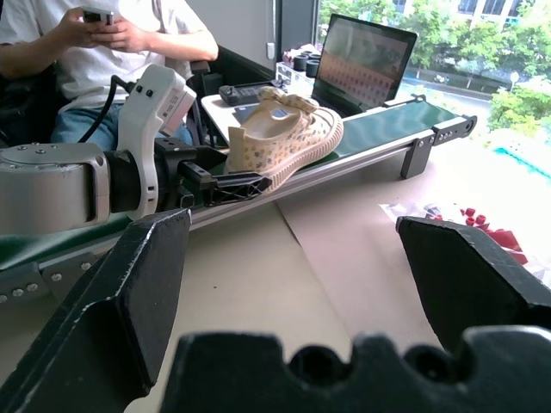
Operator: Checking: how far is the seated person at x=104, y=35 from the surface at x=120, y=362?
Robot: about 96.1cm
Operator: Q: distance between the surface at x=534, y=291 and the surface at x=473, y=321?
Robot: about 1.3cm
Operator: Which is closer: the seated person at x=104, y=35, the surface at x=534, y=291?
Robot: the surface at x=534, y=291
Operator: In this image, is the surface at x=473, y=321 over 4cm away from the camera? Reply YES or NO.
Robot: YES
